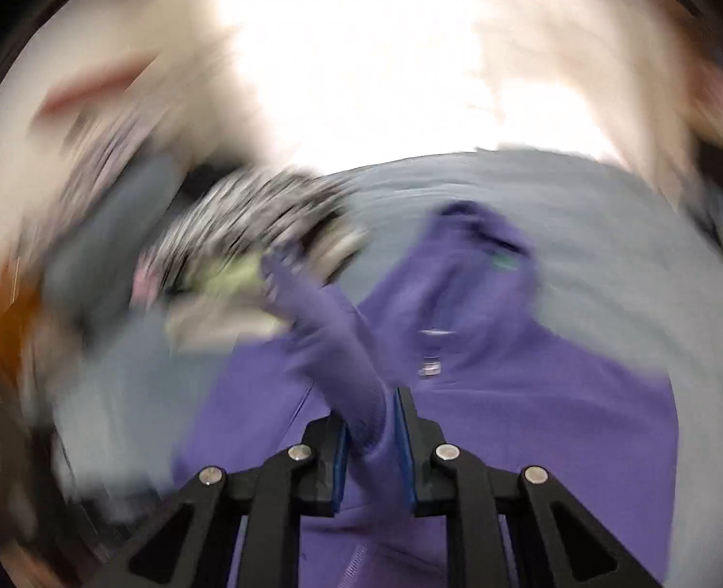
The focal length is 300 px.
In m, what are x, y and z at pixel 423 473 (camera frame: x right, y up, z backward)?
(0.017, -0.048, -0.068)

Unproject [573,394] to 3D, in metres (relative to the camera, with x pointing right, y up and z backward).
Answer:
(0.189, -0.086, -0.201)

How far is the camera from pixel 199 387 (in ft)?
1.241

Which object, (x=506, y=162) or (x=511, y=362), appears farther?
(x=506, y=162)

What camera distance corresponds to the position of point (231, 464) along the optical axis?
0.754 ft

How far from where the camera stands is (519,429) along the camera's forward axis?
0.198m

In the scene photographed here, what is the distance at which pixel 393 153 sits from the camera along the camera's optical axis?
114.2 centimetres

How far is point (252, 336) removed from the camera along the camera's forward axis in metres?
0.393

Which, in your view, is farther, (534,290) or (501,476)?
(534,290)

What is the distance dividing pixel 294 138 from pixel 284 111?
0.146m

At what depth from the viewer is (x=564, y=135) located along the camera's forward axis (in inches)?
31.12

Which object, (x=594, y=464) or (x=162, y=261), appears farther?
(x=162, y=261)

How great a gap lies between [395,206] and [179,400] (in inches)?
22.78

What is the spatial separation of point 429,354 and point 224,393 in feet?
0.810

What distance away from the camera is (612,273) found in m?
0.299

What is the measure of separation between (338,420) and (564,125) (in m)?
1.218

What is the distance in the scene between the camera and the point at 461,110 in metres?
0.926
